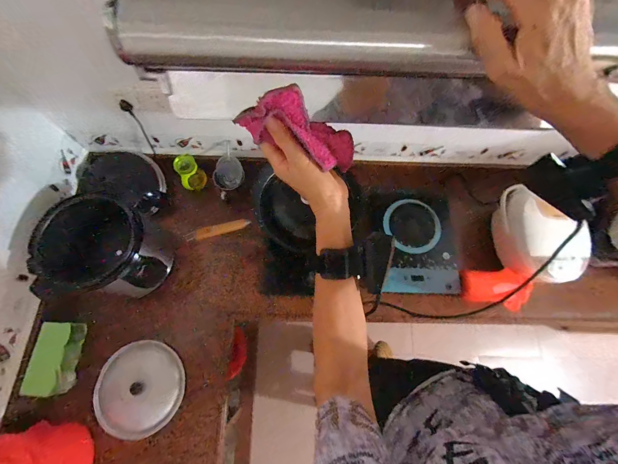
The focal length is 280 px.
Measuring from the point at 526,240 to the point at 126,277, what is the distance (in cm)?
127.6

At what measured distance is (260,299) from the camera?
994 mm

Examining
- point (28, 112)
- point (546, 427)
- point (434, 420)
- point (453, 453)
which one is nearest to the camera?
point (453, 453)

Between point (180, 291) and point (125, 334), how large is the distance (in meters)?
0.241

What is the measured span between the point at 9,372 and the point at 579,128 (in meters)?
1.305

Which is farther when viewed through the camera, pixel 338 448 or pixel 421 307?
pixel 421 307

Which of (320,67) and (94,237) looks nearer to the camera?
(320,67)

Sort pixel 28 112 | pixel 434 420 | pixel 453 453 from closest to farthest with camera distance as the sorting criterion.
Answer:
pixel 453 453 → pixel 434 420 → pixel 28 112

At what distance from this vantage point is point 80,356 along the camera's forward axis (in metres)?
0.890

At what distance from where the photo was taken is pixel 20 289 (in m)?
0.803

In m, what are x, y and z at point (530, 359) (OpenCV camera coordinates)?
(1.340, 0.770, 1.668)

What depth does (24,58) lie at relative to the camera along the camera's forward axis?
0.827m

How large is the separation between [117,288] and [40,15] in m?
0.873

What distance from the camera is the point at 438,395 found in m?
0.398

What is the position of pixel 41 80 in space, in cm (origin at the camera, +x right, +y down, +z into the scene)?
(-84.7, -47.8, 87.2)

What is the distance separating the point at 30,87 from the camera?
84.8 cm

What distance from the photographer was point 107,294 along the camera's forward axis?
94.0 centimetres

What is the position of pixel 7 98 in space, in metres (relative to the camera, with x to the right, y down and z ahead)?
(-0.872, -0.385, 0.798)

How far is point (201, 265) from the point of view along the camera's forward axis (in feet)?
3.242

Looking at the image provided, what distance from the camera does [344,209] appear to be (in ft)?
1.082

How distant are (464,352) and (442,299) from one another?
3.520ft

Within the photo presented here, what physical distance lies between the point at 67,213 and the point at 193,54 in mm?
857

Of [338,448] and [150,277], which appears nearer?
[338,448]
